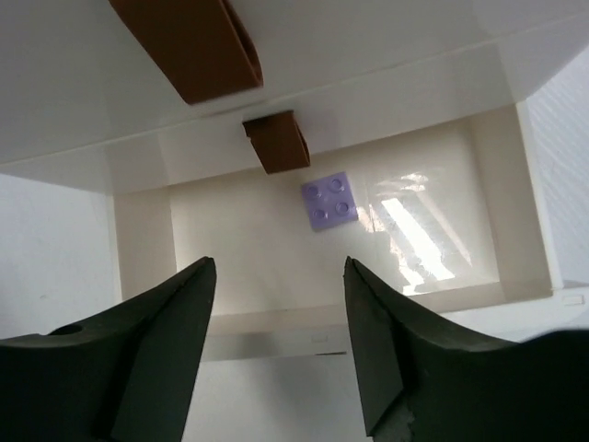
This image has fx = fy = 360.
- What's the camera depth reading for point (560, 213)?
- 237 mm
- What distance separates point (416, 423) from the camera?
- 69 mm
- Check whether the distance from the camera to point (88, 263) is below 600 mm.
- yes
